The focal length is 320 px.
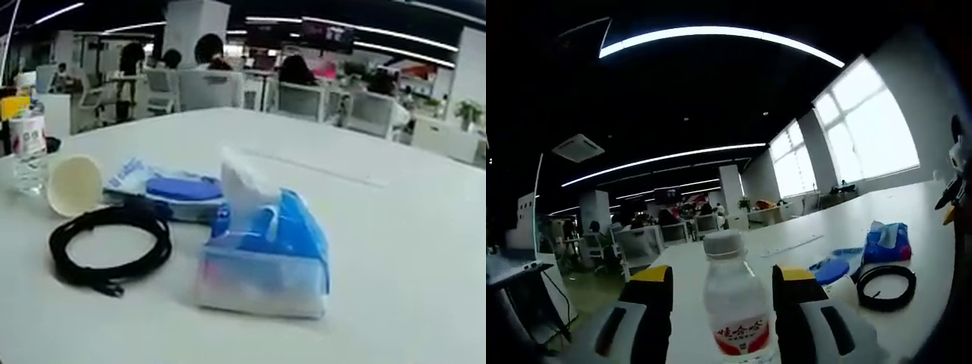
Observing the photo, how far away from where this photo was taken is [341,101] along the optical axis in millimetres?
3030

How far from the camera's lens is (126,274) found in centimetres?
25.4

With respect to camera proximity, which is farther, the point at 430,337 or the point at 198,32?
the point at 198,32

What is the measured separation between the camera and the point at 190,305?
9.34 inches

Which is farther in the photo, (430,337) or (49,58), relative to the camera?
(49,58)

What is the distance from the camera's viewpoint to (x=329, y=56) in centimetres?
375.9

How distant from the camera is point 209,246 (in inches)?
9.34

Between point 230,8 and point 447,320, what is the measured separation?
617.5cm

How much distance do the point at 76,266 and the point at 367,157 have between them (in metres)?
0.712

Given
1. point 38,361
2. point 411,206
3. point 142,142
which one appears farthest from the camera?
point 142,142

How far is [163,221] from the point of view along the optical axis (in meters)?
0.340

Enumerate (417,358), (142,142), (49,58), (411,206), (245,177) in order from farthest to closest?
1. (49,58)
2. (142,142)
3. (411,206)
4. (245,177)
5. (417,358)

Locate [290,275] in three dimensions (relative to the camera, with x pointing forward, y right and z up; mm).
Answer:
(226, 35, -69)

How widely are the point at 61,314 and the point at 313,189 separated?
0.408m

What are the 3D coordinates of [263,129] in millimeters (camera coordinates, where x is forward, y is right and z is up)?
(971, 60, 163)

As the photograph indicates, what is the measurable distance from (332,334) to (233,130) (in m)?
0.738

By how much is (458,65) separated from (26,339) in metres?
6.143

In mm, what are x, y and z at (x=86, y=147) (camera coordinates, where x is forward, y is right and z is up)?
(667, -357, 90)

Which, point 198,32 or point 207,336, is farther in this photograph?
point 198,32

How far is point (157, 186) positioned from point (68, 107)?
2170 mm

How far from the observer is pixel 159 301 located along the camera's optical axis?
23.9 centimetres

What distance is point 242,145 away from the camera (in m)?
0.744

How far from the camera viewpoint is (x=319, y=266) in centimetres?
22.3
